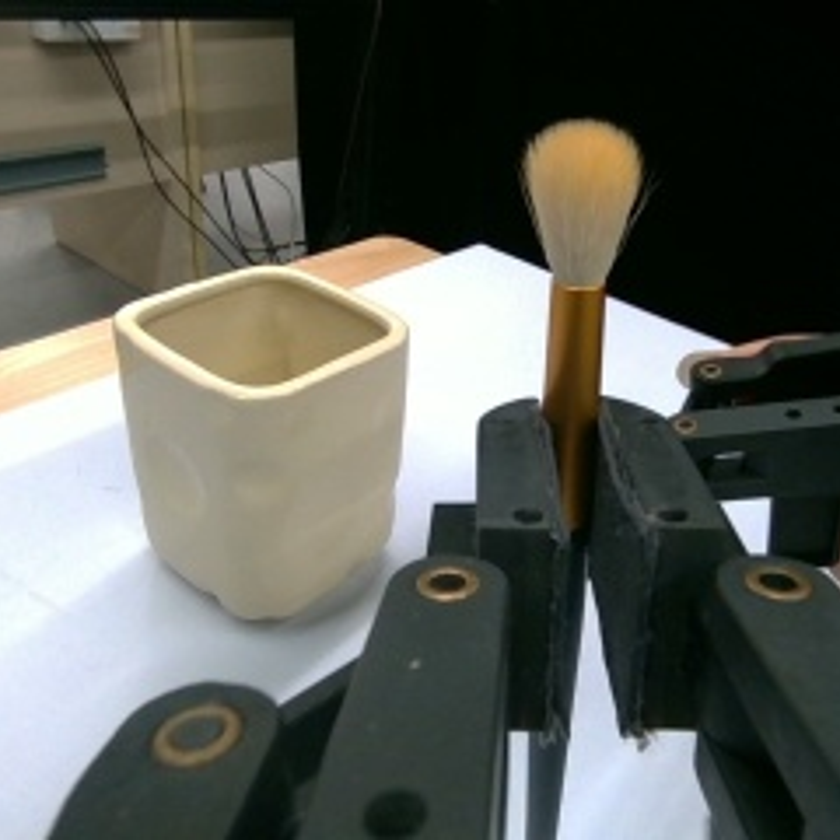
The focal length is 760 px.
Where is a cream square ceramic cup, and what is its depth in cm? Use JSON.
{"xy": [260, 351], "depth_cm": 31.3}
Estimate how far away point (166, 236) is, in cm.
163.4
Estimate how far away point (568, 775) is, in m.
0.25
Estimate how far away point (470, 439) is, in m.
0.41
